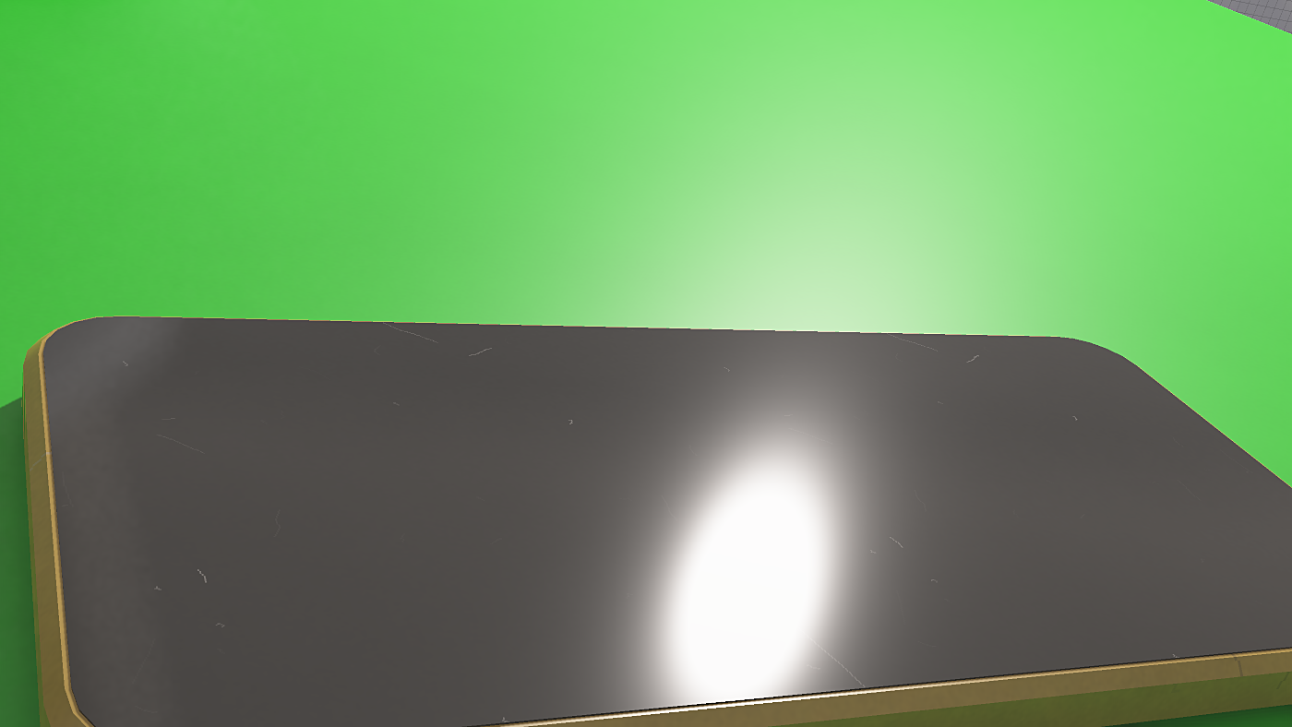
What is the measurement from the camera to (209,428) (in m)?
0.16

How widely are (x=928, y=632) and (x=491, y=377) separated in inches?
2.39

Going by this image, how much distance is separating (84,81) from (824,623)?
0.584ft

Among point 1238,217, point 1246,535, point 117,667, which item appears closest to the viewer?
point 117,667

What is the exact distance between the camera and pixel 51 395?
15.6 centimetres

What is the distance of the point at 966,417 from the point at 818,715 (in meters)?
0.07

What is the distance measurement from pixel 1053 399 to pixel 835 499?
0.05 meters

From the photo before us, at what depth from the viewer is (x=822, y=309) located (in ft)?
0.80

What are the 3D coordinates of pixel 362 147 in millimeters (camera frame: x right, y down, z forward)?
(-50, -38, 262)

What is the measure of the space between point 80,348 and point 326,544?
4.3 cm

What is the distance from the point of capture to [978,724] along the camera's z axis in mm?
148

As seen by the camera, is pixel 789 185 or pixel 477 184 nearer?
pixel 477 184

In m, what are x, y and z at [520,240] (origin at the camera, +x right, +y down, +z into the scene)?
(-0.020, -0.020, 0.241)

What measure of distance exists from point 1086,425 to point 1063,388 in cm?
1.1

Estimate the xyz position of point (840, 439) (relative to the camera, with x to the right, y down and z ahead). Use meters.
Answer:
(0.024, 0.009, 0.185)

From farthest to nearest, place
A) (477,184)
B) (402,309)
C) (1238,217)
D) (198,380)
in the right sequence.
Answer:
(1238,217), (477,184), (402,309), (198,380)

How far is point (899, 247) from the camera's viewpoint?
27.6 centimetres

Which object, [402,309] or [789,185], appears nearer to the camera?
[402,309]

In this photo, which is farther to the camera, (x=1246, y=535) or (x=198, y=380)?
(x=1246, y=535)

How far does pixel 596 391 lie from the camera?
0.600ft

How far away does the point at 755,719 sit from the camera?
0.14 meters

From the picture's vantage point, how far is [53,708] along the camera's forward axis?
11.8 centimetres

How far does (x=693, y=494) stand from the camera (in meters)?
0.17
